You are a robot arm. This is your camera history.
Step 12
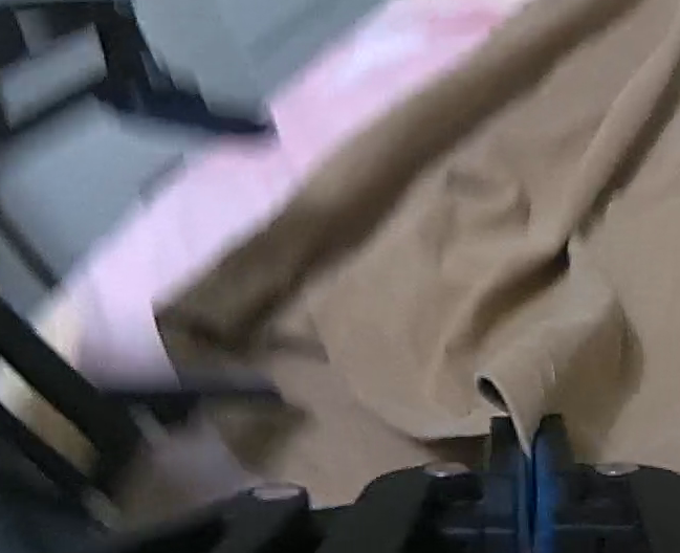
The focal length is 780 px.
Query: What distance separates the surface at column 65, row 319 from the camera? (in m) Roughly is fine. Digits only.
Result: 0.43
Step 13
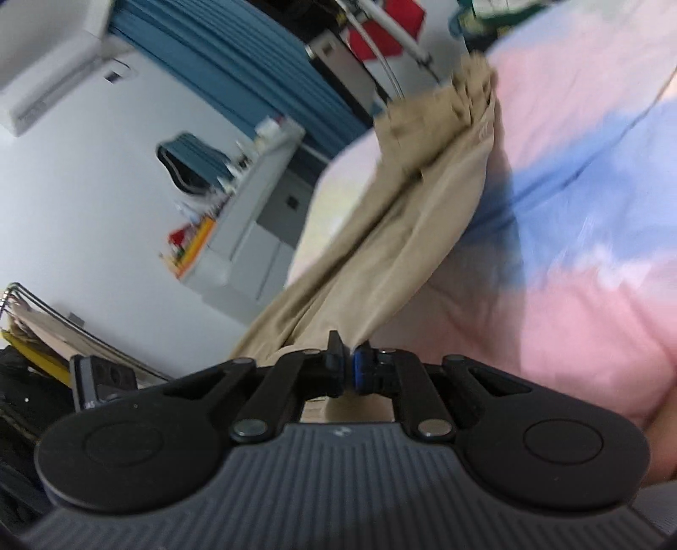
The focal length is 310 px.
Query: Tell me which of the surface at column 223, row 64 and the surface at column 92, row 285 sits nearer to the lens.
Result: surface at column 92, row 285
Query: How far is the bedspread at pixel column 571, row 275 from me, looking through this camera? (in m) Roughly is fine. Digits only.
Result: 0.23
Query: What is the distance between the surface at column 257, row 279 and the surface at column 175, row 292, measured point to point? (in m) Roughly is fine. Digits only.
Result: 0.51
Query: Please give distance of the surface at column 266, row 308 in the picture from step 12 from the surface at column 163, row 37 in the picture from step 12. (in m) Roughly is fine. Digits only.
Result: 1.35
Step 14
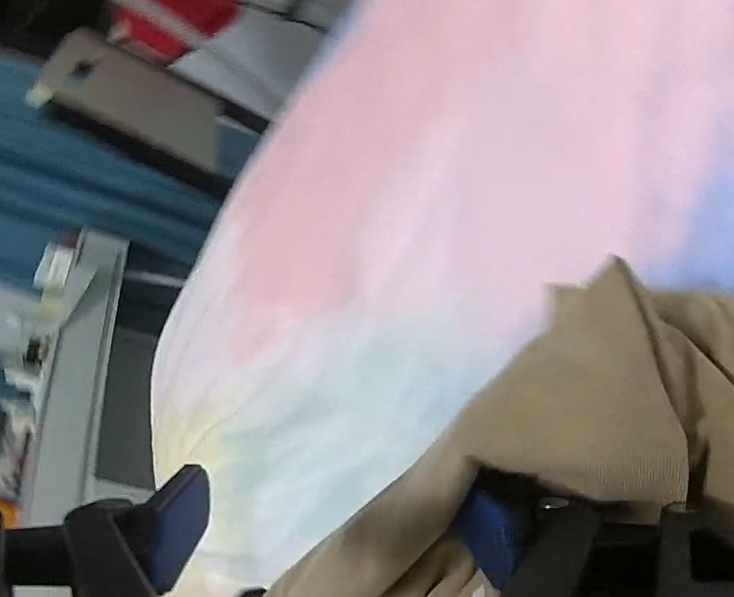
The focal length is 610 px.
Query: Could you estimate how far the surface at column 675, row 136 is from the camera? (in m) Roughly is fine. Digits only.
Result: 0.19
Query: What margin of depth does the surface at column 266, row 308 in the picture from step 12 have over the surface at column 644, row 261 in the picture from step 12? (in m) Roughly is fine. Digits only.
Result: 0.04
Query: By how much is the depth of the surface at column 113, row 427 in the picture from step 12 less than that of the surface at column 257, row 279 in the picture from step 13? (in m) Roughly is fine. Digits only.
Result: 1.26
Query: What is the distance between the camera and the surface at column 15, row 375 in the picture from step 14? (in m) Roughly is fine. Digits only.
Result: 1.63
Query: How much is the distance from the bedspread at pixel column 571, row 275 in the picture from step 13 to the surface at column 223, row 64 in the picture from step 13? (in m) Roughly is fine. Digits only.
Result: 2.30
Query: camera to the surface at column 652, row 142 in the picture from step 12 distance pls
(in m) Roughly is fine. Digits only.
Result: 0.28
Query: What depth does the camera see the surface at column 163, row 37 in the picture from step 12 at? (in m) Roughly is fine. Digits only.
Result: 1.50
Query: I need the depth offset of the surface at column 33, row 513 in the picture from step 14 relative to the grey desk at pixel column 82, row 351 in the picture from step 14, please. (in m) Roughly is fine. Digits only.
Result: -0.40
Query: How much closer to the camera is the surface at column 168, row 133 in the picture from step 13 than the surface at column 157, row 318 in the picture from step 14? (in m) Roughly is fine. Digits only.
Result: 0.44
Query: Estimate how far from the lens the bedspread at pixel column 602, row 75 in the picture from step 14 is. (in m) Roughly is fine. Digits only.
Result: 0.23
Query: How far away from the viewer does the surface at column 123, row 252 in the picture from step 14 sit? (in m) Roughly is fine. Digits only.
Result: 1.87
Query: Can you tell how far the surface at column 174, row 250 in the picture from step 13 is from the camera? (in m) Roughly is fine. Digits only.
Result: 1.50
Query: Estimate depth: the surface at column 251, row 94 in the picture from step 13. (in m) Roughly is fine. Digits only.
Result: 1.94
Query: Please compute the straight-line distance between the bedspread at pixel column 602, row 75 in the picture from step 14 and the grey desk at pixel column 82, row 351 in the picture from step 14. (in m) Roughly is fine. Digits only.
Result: 1.55
